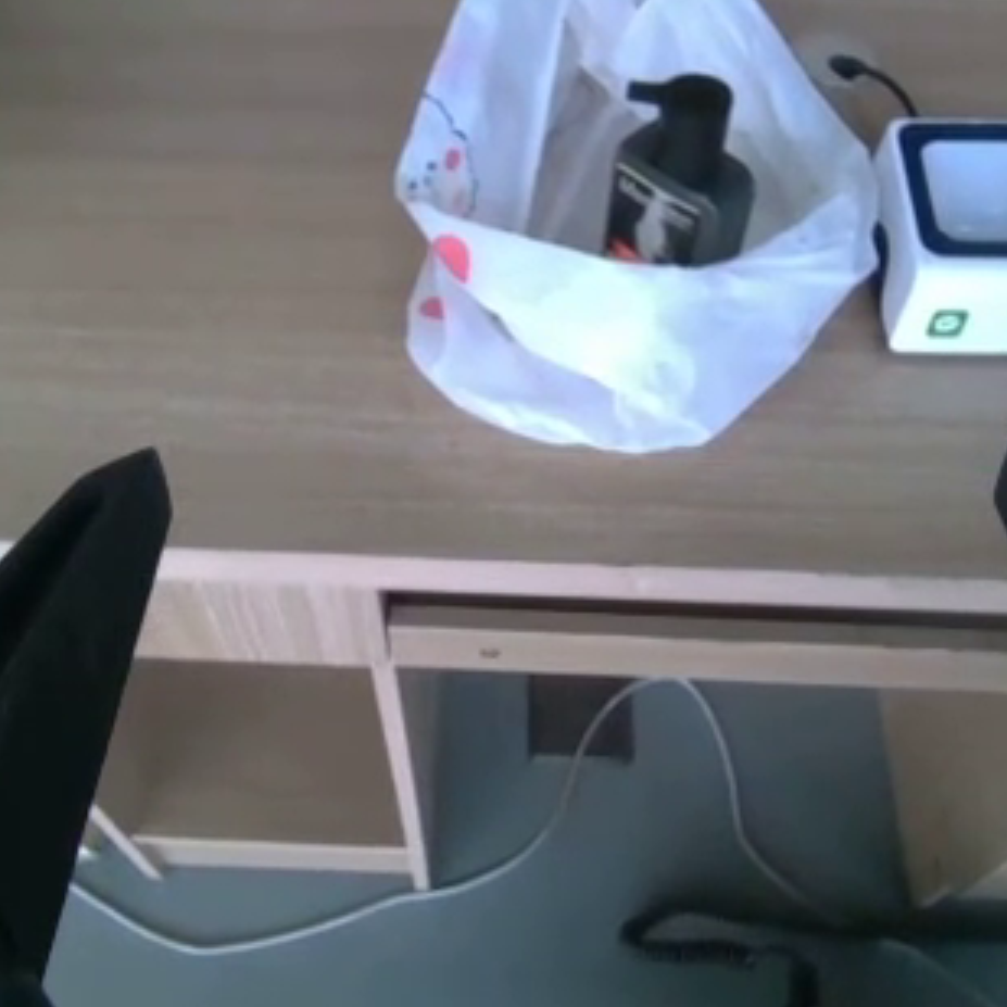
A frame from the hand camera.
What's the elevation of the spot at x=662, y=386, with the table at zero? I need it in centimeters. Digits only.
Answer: 5.8
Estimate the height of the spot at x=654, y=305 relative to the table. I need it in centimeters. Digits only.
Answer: 8.7
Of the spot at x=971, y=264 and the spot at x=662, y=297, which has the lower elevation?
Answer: spot at x=971, y=264
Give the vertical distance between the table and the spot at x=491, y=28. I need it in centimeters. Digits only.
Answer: 9.4
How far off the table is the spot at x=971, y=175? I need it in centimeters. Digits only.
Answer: 6.2
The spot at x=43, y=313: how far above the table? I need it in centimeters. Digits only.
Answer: 0.0
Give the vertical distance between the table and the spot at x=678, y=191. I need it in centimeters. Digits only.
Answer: 9.6
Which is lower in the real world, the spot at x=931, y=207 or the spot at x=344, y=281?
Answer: spot at x=344, y=281
